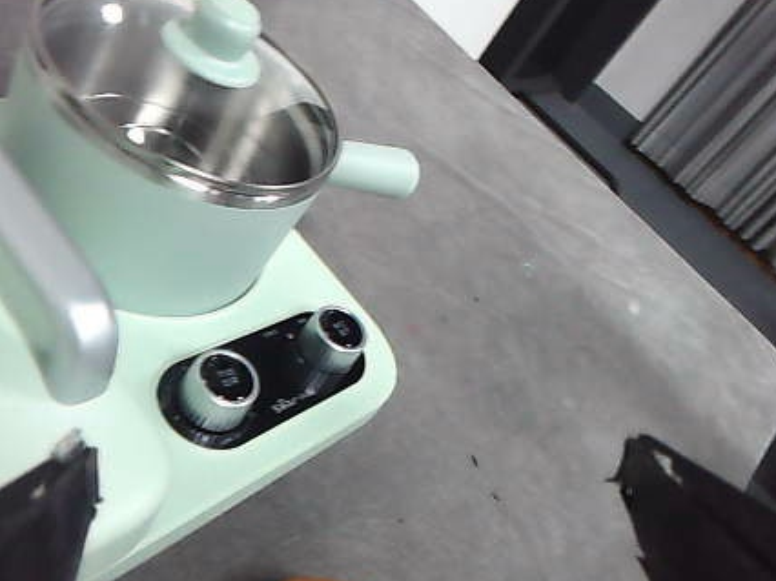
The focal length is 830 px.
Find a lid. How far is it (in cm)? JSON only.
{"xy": [159, 70], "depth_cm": 38.7}
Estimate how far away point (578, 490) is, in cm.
57.0
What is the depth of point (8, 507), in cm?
10.1
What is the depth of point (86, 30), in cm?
39.8
